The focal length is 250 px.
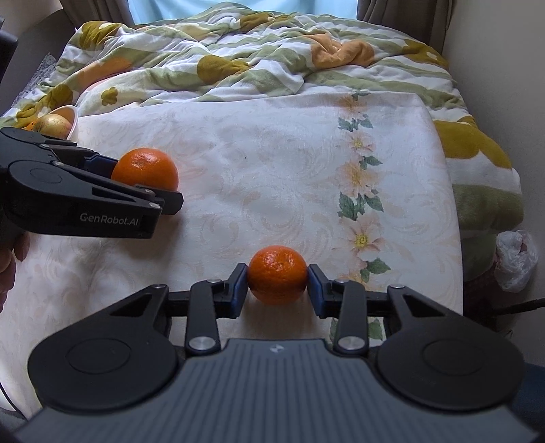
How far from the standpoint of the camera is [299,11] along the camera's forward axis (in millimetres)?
1032

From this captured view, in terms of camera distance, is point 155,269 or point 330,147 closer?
point 155,269

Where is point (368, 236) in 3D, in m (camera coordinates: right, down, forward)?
(0.068, 0.020, 0.176)

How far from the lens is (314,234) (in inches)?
7.11

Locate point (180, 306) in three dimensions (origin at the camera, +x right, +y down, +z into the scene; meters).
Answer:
(-0.037, 0.038, 0.088)

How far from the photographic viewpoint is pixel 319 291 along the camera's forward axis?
103mm

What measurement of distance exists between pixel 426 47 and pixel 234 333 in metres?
1.087

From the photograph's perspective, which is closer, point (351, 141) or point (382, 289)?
point (382, 289)

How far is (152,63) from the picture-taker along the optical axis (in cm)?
67.8

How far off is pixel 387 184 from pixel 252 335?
155 mm

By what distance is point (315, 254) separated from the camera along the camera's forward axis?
173mm

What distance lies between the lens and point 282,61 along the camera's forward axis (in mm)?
547

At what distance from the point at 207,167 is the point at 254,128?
6.2 cm

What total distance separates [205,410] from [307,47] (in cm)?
73.2

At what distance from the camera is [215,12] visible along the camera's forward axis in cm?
85.1

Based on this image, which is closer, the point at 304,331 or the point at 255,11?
the point at 304,331

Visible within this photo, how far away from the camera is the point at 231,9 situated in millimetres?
849

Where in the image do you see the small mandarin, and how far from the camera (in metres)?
(278, 273), 0.124 metres
